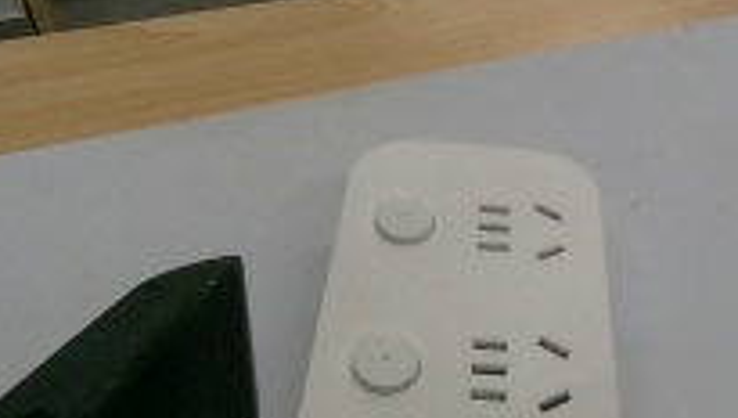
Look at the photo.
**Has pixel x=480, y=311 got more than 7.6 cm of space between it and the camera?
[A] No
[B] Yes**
[B]

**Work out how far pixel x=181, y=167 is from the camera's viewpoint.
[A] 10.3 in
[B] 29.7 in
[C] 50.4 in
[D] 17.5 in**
[A]

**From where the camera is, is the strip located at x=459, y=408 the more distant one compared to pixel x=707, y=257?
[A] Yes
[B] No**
[B]

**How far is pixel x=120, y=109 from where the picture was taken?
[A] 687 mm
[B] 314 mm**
[B]

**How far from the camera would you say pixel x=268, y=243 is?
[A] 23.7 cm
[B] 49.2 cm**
[A]

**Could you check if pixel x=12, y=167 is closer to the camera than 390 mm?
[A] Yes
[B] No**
[A]

